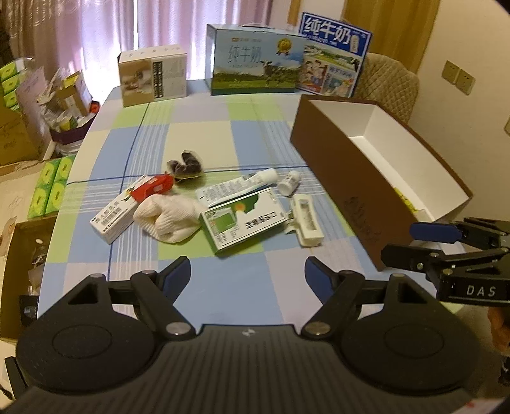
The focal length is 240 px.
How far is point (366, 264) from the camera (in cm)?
32.9
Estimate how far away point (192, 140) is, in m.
0.476
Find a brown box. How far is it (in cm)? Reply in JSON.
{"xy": [356, 148], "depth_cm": 32.5}
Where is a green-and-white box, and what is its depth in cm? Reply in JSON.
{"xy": [229, 223], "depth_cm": 30.7}
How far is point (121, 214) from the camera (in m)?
0.305
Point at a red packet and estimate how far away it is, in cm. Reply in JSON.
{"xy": [160, 183], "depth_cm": 32.1}
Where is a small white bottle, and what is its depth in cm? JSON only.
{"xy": [289, 183], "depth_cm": 39.1}
